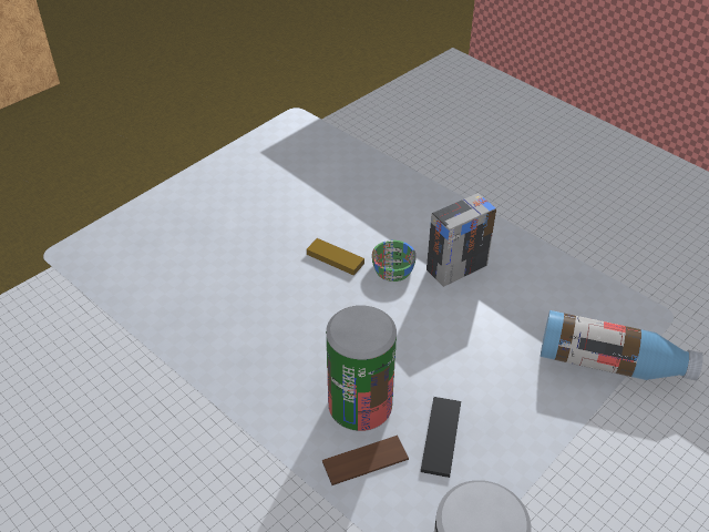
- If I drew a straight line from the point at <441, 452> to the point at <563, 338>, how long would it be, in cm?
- 18 cm
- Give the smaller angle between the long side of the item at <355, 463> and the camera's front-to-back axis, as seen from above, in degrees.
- 69 degrees
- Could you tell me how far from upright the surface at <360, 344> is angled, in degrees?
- 90 degrees
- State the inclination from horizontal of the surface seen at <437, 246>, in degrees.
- 90 degrees
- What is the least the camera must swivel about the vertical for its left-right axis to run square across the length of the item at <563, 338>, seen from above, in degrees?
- 74 degrees
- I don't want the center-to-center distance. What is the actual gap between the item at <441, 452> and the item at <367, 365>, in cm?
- 4 cm
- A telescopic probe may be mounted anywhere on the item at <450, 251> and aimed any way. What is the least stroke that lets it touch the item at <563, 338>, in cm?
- 12 cm
